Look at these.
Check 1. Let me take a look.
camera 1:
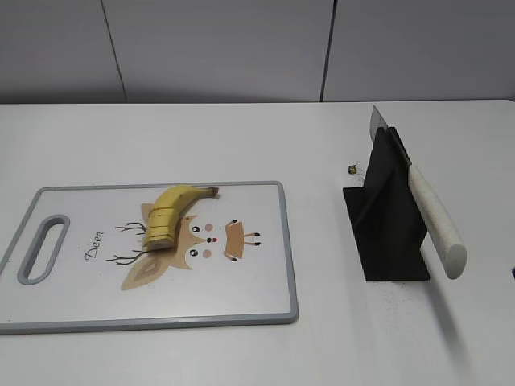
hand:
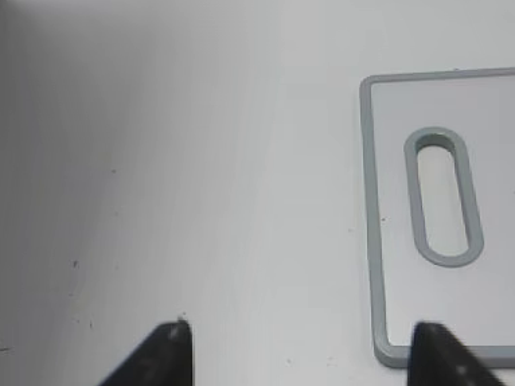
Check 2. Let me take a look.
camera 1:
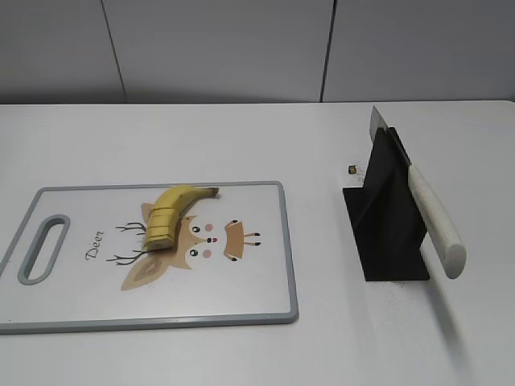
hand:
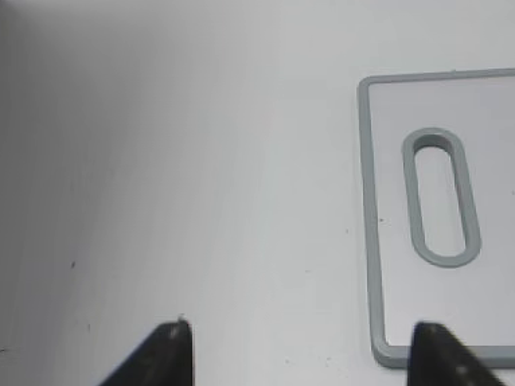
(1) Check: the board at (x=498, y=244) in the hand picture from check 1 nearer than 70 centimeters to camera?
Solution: Yes.
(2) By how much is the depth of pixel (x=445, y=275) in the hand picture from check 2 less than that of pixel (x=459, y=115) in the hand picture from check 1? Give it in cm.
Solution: 7.5
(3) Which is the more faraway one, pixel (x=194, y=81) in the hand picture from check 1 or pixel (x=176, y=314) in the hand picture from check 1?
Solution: pixel (x=194, y=81) in the hand picture from check 1
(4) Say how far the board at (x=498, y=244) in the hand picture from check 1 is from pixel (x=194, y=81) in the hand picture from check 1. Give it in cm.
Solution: 25.4
